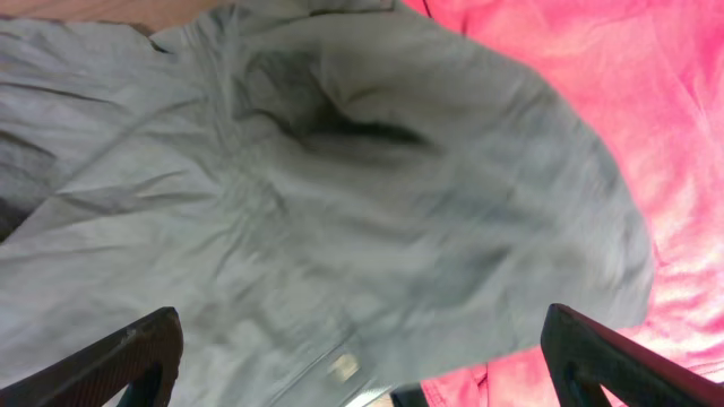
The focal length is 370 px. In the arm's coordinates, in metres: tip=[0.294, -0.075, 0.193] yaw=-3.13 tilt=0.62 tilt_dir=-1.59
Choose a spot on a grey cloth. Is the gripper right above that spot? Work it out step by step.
Grey cloth: at (341, 204)
Going straight down, the gripper lands at: (354, 294)
Gap right in the image ≈ -0.012 m
Gap up in the image ≈ 0.074 m
Image right, in the arm's axes = (cos(yaw), sin(yaw)) = (cos(-3.13), sin(-3.13)) = (-1.000, -0.012)
Image up, in the arm's axes = (-sin(yaw), cos(yaw)) = (0.012, -1.000)
Move = gap right × image right + gap up × image up = -0.012 × (-1.000, -0.012) + 0.074 × (0.012, -1.000) = (0.013, -0.074) m
Goal = tip + move = (0.294, -0.075) + (0.013, -0.074) = (0.307, -0.149) m
Distance to move = √(0.013² + (-0.074)²) = 0.075 m
Lined up (within 0.02 m)? 0.075 ≥ 0.02, so no
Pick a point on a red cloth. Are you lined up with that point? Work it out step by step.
Red cloth: at (645, 103)
Going straight down, the gripper lands at: (354, 294)
Gap right in the image ≈ 0.247 m
Gap up in the image ≈ 0.160 m
Image right, in the arm's axes = (cos(yaw), sin(yaw)) = (cos(-3.13), sin(-3.13)) = (-1.000, -0.012)
Image up, in the arm's axes = (-sin(yaw), cos(yaw)) = (0.012, -1.000)
Move = gap right × image right + gap up × image up = 0.247 × (-1.000, -0.012) + 0.160 × (0.012, -1.000) = (-0.245, -0.163) m
Goal = tip + move = (0.294, -0.075) + (-0.245, -0.163) = (0.049, -0.238) m
Distance to move = √((-0.245)² + (-0.163)²) = 0.294 m
Lined up (within 0.02 m)? 0.294 ≥ 0.02, so no
